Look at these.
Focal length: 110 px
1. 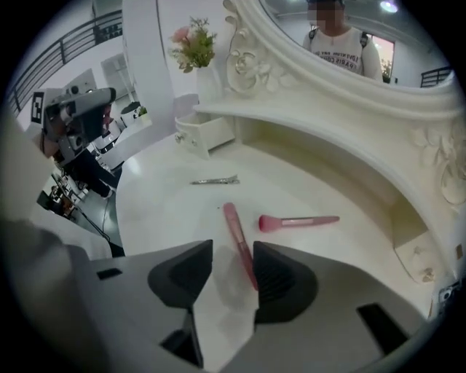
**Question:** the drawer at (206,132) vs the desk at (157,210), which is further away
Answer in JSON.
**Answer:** {"result": "drawer"}

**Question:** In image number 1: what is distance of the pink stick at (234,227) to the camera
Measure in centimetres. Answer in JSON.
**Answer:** {"result_cm": 13.1}

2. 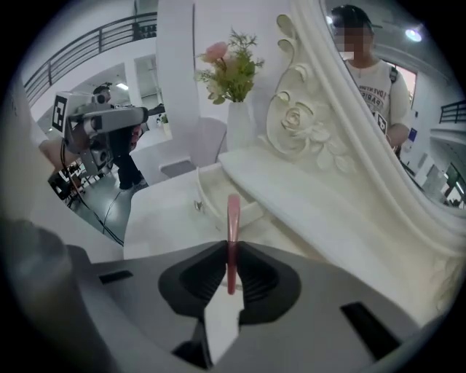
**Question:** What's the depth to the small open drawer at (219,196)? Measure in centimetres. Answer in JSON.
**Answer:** {"result_cm": 27.2}

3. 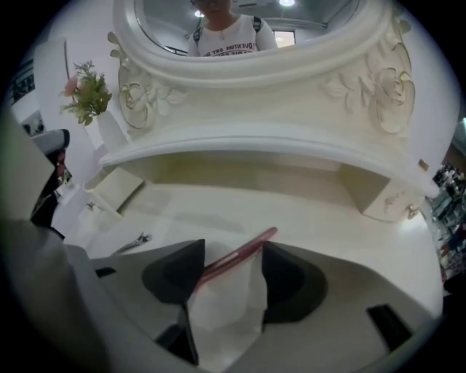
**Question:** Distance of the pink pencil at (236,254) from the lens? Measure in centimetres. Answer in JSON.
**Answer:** {"result_cm": 9.7}

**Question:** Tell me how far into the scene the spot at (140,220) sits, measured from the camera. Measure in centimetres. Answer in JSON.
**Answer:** {"result_cm": 14.3}

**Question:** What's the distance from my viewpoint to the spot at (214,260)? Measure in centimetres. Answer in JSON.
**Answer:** {"result_cm": 10.2}

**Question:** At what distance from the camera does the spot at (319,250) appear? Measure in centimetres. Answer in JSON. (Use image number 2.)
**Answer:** {"result_cm": 10.5}

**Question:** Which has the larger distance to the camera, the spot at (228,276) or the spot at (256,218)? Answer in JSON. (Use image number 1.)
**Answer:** {"result": "spot at (256,218)"}

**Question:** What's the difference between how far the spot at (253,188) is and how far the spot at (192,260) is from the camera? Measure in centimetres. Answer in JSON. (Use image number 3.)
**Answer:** {"result_cm": 10.4}

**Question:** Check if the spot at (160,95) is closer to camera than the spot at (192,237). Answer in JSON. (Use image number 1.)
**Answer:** {"result": false}

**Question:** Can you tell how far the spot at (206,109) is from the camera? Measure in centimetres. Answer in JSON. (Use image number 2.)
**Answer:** {"result_cm": 63.3}

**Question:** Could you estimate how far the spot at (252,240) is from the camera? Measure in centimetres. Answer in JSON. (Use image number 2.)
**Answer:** {"result_cm": 20.0}

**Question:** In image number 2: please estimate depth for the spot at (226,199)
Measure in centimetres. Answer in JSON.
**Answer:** {"result_cm": 26.8}

